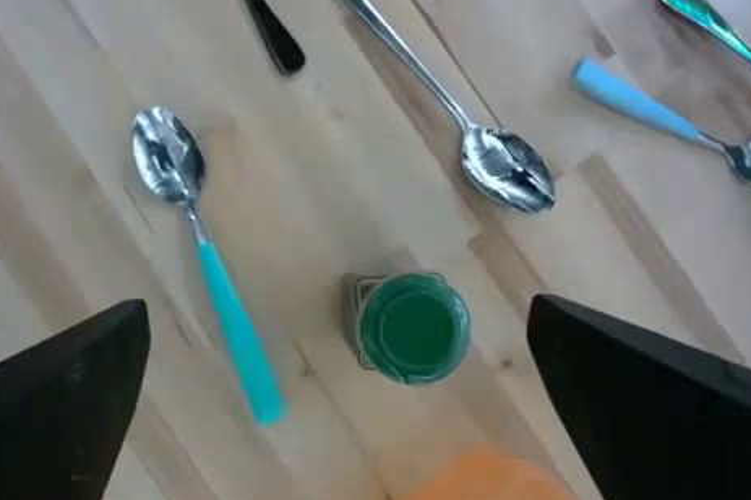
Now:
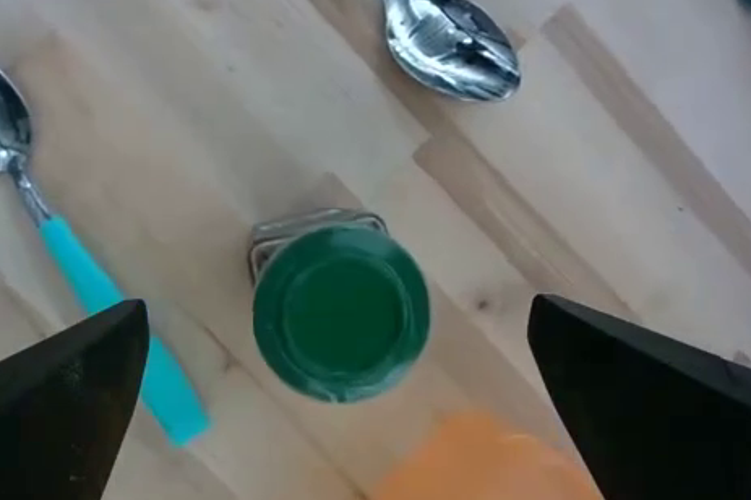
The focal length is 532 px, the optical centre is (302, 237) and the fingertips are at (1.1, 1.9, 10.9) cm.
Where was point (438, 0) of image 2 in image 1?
[503, 138]
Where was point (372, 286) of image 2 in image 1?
[437, 313]
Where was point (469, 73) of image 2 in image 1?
[517, 192]
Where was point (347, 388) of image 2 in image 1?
[411, 375]
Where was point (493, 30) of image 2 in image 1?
[540, 164]
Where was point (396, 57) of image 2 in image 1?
[467, 172]
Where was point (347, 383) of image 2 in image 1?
[412, 372]
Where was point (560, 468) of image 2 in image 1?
[547, 485]
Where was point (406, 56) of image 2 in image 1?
[474, 172]
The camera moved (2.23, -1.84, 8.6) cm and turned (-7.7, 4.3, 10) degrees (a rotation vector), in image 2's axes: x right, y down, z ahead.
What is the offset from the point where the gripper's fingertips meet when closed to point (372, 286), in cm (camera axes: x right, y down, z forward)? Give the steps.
In image 1: (437, 313)
Lens distortion: small
With the camera's turn undone = (437, 313) rotated by (7.7, -4.3, -10) degrees = (399, 220)
Disparity in y = 220 - 286 = -66 px
Pixels from centre = 220 - 237 = -17 px
Depth = (focal length · move down - pixels from centre · move ahead) / disparity = (532 · (-1.84) - (-17) · 8.6) / (-66) = (-978.88 - (-146.2)) / (-66) = -832.68 / (-66) = 12.6 cm
Right of the camera = (x - centre x) · depth / focal length = (372 - 302) · 12.6 / 532 = 1.7 cm
Down from the camera = (y - centre y) · depth / focal length = (286 - 237) · 12.6 / 532 = 1.2 cm
From the fingertips = (right, down, depth) - fingertips = (1.7, 1.2, 12.6) - (1.1, 1.9, 10.9) = (0.6, -0.7, 1.7) cm
Would the fingertips close on that exact spot? no
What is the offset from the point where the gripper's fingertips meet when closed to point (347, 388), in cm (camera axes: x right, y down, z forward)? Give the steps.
In image 1: (411, 375)
Lens distortion: small
With the camera's turn undone = (411, 375) rotated by (7.7, -4.3, -10) degrees = (383, 283)
Disparity in y = 283 - 388 = -105 px
Pixels from centre = 283 - 237 = 46 px
Depth = (focal length · move down - pixels from centre · move ahead) / disparity = (532 · (-1.84) - 46 · 8.6) / (-105) = (-978.88 - 395.6) / (-105) = -1374.48 / (-105) = 13.1 cm
Right of the camera = (x - centre x) · depth / focal length = (347 - 302) · 13.1 / 532 = 1.1 cm
Down from the camera = (y - centre y) · depth / focal length = (388 - 237) · 13.1 / 532 = 3.7 cm
From the fingertips = (right, down, depth) - fingertips = (1.1, 3.7, 13.1) - (1.1, 1.9, 10.9) = (0.0, 1.8, 2.2) cm
Would the fingertips close on that exact spot? no
